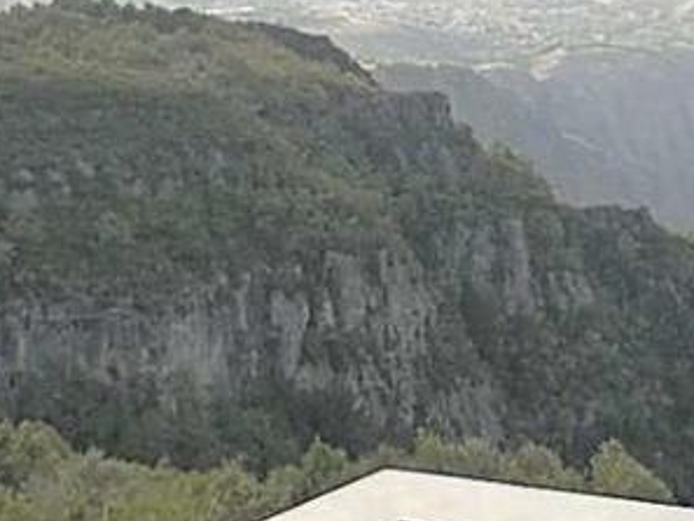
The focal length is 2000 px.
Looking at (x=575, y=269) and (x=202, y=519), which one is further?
(x=575, y=269)

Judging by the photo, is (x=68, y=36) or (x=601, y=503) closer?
(x=601, y=503)

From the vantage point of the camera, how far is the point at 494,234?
104ft

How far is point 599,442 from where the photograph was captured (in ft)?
89.7

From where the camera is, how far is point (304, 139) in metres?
33.6

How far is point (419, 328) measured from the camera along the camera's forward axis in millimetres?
30766

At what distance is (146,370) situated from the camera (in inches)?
1092

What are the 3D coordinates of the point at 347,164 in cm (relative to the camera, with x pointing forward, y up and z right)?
(3284, 158, 0)

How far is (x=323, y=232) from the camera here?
30588mm

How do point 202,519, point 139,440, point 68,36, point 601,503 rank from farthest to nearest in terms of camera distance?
point 68,36
point 139,440
point 202,519
point 601,503

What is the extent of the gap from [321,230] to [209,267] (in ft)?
7.12

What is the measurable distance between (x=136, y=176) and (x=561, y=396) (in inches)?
278

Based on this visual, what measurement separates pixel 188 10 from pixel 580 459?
13.1 metres

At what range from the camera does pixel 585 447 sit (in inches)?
1068

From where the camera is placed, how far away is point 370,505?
5.17ft

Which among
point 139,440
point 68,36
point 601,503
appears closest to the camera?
point 601,503

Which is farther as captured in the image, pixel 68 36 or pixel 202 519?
pixel 68 36

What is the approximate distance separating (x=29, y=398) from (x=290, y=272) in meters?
4.94

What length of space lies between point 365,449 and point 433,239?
401cm

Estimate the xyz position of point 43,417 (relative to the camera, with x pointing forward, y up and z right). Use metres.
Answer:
(27.00, -2.09, -4.06)

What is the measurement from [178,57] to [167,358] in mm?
7776

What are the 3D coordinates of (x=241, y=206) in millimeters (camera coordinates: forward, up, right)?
(30459, 820, -1600)

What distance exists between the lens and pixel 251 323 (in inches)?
1171
